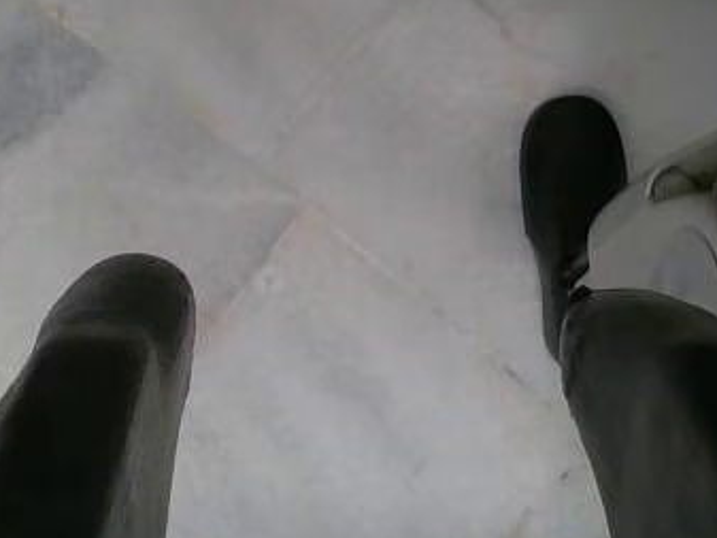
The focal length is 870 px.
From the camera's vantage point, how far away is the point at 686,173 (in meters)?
0.285

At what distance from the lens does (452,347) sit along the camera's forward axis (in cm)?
63.9

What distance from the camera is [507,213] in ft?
2.032

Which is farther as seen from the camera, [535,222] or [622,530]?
[535,222]

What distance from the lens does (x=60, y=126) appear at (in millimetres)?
625

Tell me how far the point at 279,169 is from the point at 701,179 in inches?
14.90

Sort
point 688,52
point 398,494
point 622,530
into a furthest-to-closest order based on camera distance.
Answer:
point 398,494 → point 688,52 → point 622,530

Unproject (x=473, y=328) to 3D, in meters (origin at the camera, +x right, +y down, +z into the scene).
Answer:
(0.082, 0.042, 0.636)

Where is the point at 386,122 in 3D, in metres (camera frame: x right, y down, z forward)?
(0.019, -0.104, 0.611)

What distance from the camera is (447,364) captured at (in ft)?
2.106

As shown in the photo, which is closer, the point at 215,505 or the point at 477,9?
the point at 477,9

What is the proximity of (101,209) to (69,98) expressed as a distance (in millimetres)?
85

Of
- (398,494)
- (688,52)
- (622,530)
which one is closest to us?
(622,530)

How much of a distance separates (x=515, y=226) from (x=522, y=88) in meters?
0.097

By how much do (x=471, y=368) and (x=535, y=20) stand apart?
0.250 metres

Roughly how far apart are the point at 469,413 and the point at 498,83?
238mm

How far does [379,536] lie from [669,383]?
0.619 metres

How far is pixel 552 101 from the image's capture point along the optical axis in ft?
1.963

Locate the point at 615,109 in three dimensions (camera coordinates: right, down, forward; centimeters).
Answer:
(17.5, -11.0, 59.9)

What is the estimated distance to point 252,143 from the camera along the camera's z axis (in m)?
0.619

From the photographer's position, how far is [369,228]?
62.7 centimetres

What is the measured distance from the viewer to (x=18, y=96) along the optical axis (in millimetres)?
622
